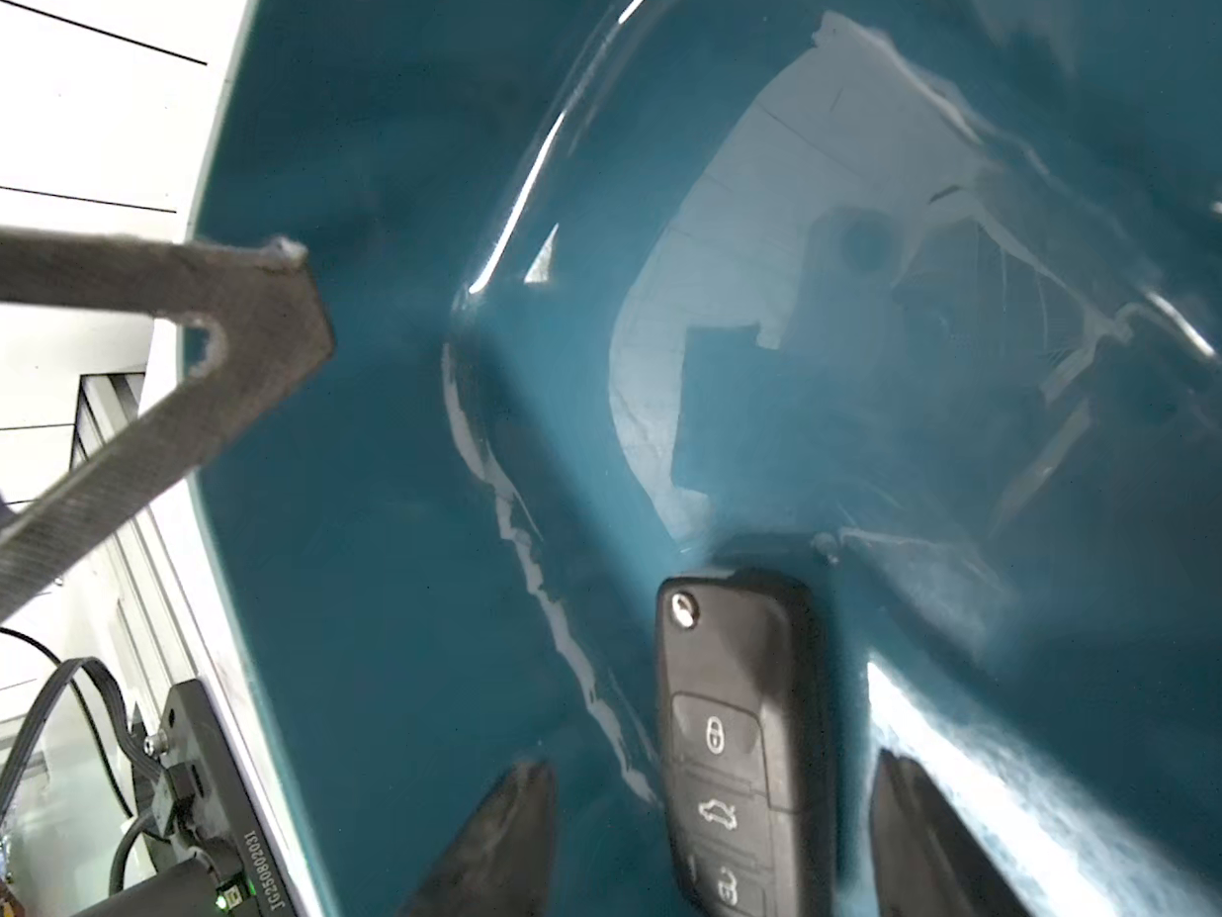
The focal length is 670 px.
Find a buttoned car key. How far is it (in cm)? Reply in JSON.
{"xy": [737, 636], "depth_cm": 12.0}
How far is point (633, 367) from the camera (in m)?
0.153
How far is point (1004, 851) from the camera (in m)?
0.111
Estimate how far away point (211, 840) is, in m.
0.290
